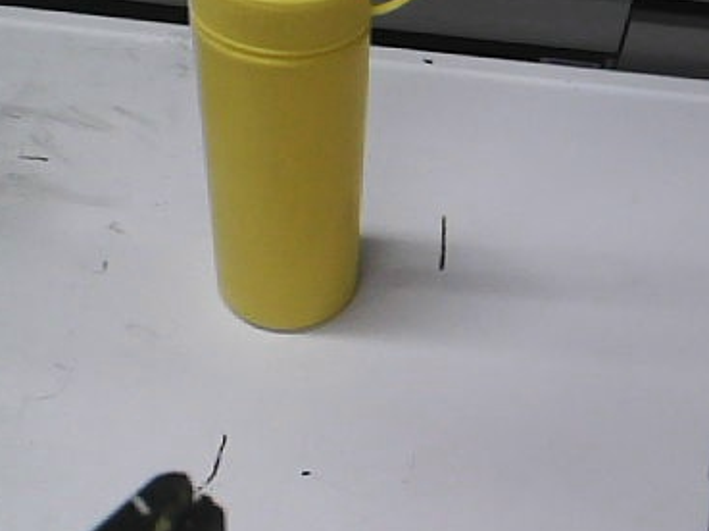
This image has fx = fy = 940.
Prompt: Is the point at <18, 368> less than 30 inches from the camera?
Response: yes

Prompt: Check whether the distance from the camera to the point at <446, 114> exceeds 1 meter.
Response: no

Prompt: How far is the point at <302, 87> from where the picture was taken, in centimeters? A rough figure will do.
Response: Roughly 33 centimeters from the viewpoint.

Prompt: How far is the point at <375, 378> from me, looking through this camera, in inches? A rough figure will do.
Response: Its depth is about 16 inches.

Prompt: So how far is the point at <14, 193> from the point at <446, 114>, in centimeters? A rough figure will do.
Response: Roughly 23 centimeters.

